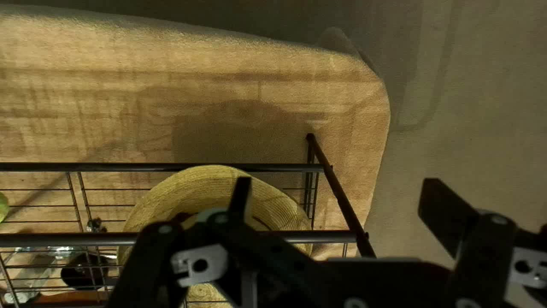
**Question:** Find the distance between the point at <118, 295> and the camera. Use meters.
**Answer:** 0.080

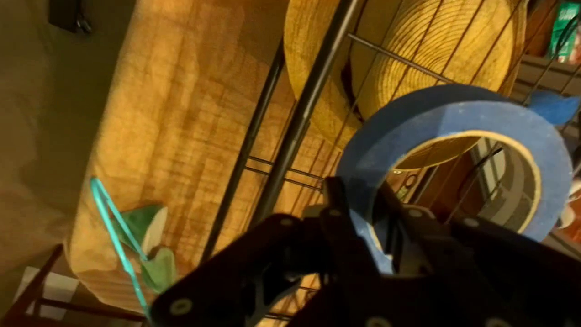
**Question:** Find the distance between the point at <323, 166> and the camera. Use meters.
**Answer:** 0.643

